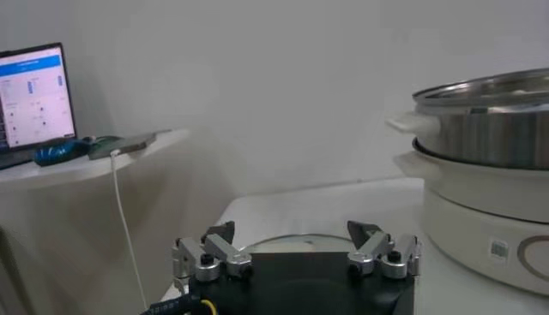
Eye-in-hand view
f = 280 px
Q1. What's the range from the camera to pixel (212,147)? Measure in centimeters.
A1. 75 cm

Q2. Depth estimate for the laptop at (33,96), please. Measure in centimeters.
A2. 69 cm

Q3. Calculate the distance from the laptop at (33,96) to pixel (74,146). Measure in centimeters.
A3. 37 cm

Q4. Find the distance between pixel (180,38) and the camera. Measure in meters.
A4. 0.70 m

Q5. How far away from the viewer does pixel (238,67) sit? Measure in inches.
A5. 27 in

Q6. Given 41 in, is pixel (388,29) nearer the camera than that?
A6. yes

